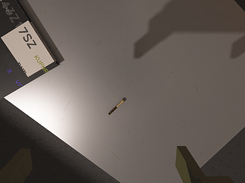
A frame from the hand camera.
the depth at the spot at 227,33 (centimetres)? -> 22.0 centimetres.
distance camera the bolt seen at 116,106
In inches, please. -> 9.3 inches.
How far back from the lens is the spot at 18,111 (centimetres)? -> 23.9 centimetres.
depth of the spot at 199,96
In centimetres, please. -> 23.8 centimetres.
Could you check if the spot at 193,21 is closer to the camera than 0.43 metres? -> Yep.
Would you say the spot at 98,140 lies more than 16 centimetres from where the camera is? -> Yep.
